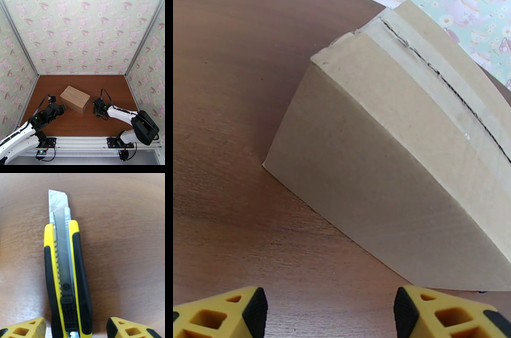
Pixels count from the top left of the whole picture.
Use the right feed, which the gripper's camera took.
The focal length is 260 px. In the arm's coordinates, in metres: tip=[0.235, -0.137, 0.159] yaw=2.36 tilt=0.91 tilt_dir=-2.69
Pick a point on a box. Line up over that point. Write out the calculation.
Box: at (419, 159)
Where the gripper would land: (269, 273)
Offset right in the picture ≈ 0.041 m
Offset up in the picture ≈ 0.060 m
Picture right, in the arm's axes = (cos(yaw), sin(yaw)) = (cos(2.36), sin(2.36)) = (-0.710, 0.704)
Picture up, in the arm's axes = (-sin(yaw), cos(yaw)) = (-0.704, -0.710)
Move = offset right × picture right + offset up × picture up = 0.041 × (-0.710, 0.704) + 0.060 × (-0.704, -0.710) = (-0.071, -0.014) m
Target = tip + move = (0.235, -0.137) + (-0.071, -0.014) = (0.164, -0.151) m
Distance to move = √((-0.071)² + (-0.014)²) = 0.072 m
Lined up to begin with (within 0.02 m)? 0.072 ≥ 0.02, so no
